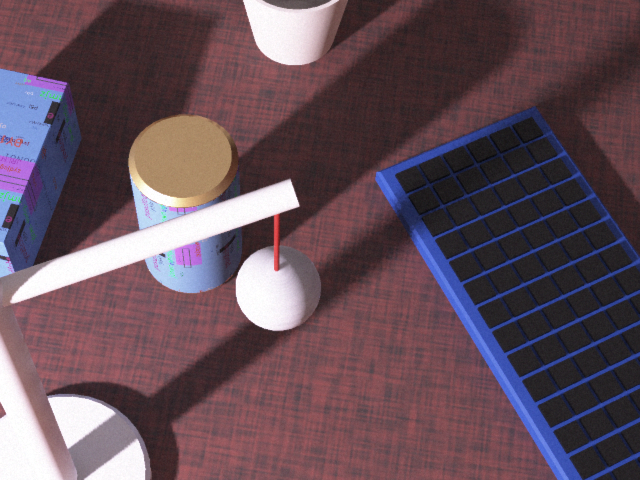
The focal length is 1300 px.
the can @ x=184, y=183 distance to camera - 769 millimeters.
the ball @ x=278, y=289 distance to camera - 632 millimeters.
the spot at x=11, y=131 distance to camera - 845 millimeters.
